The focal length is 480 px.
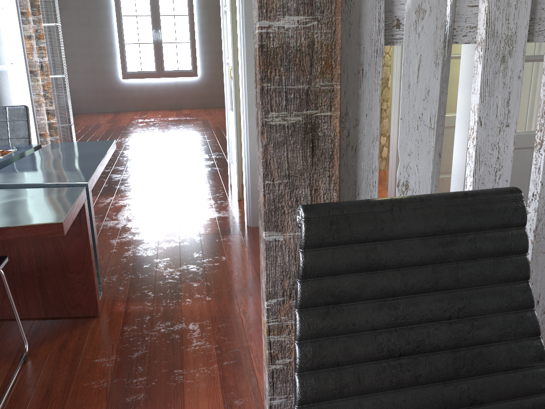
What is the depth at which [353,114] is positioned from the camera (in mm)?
1090

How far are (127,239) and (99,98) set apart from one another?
7629 millimetres

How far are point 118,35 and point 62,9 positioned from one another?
3.85ft

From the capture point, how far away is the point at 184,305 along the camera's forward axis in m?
2.50

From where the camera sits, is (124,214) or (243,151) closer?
(243,151)

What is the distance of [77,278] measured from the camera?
235 centimetres

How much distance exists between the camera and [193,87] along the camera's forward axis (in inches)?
408

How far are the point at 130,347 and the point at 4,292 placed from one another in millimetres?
730

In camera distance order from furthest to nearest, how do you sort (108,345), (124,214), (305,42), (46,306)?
1. (124,214)
2. (46,306)
3. (108,345)
4. (305,42)

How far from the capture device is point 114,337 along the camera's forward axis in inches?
88.5

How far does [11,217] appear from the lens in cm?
187

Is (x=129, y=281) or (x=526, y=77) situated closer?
(x=129, y=281)

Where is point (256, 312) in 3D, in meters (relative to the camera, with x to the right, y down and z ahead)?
(-0.08, 0.54, 2.43)

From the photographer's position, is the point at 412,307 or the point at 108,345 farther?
the point at 108,345

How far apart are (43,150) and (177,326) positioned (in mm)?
1587

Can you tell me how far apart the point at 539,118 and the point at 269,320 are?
85cm

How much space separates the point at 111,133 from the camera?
757cm

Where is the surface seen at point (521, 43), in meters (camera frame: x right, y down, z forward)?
(0.59, -0.38, 1.12)

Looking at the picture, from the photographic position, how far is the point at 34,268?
7.62 ft

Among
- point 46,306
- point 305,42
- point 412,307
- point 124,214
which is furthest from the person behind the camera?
point 124,214

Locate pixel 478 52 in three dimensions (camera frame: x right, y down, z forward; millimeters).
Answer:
(491, -361, 1116)

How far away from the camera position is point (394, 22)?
3.49 feet

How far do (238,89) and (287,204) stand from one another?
11.4 ft
